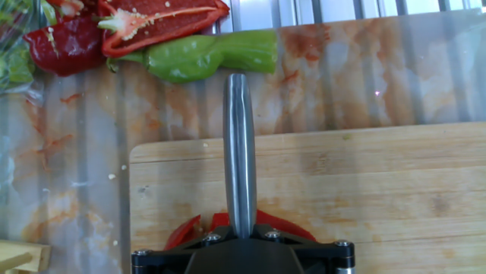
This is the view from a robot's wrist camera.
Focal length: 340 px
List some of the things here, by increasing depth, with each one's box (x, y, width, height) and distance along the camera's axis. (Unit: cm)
wooden cutting board: [130, 123, 356, 151]; 29.4 cm
red bell pepper: [99, 0, 130, 58]; 30.3 cm
green pepper: [107, 30, 171, 53]; 31.1 cm
red bell pepper: [24, 17, 82, 60]; 31.2 cm
light wooden block: [0, 240, 51, 32]; 31.4 cm
clear plastic bag: [0, 0, 46, 104]; 33.6 cm

